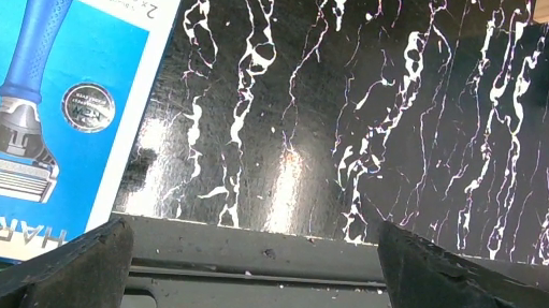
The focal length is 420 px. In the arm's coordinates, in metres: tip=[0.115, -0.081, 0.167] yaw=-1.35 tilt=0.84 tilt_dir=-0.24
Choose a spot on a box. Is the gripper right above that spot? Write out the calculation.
Box: at (48, 15)
Spot straight below the gripper: (157, 176)
Error right in the image ≈ -0.063 m
Error up in the image ≈ 0.094 m
Image right, in the arm's axes = (cos(yaw), sin(yaw)) = (cos(-1.35), sin(-1.35)) = (0.219, -0.976)
Image up, in the arm's axes = (-sin(yaw), cos(yaw)) = (0.976, 0.219)
Move = error right × image right + error up × image up = -0.063 × (0.219, -0.976) + 0.094 × (0.976, 0.219) = (0.078, 0.082) m
Target = tip + move = (0.115, -0.081) + (0.078, 0.082) = (0.193, 0.001) m
Length of the move = √(0.078² + 0.082²) = 0.113 m
Lined up (within 0.02 m)? 0.113 ≥ 0.02, so no
